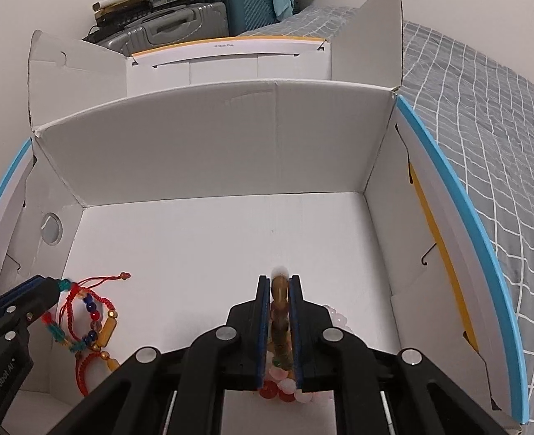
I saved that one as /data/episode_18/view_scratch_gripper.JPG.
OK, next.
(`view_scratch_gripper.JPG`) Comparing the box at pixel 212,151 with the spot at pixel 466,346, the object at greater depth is the box at pixel 212,151.
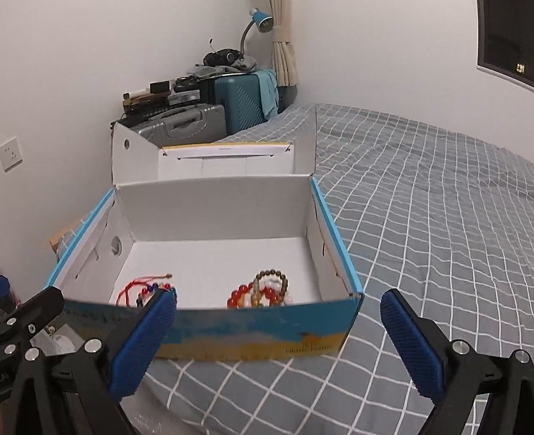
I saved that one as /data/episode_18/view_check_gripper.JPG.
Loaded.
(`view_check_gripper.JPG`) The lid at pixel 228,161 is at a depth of 0.61 meters.
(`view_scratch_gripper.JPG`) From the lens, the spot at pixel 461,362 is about 0.09 meters away.
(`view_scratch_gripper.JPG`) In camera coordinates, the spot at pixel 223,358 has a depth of 0.07 meters.
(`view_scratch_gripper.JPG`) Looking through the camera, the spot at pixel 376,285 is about 0.20 meters away.
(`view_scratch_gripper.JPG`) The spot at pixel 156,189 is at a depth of 0.24 meters.
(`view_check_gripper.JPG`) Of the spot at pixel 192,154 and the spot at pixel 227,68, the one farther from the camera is the spot at pixel 227,68.
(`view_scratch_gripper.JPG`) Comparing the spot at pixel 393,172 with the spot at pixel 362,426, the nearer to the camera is the spot at pixel 362,426.
